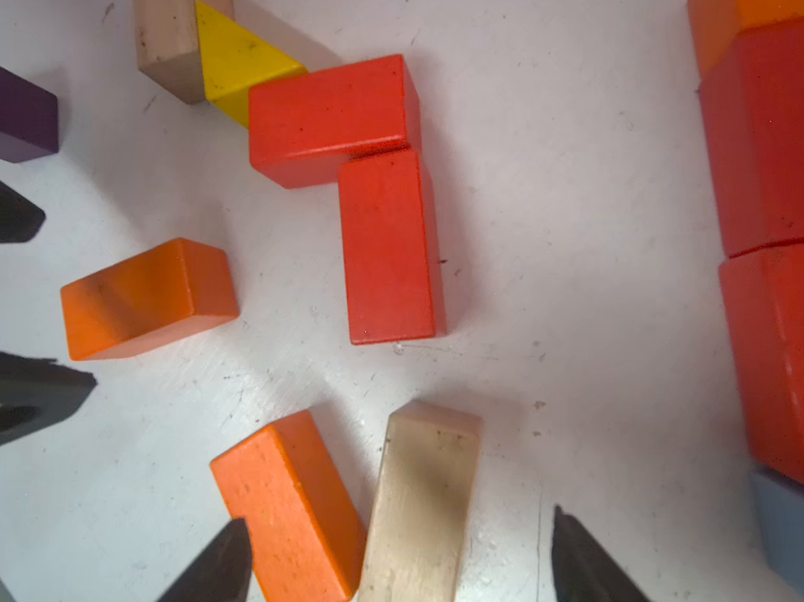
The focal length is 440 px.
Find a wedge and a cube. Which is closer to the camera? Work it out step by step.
Wedge: at (235, 61), depth ≈ 16.6 cm
Cube: at (2, 113), depth ≈ 20.0 cm
Depths: 16.6 < 20.0
Closer to the camera: wedge
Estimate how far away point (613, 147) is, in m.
0.159
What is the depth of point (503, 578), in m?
0.157
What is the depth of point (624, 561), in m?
0.148
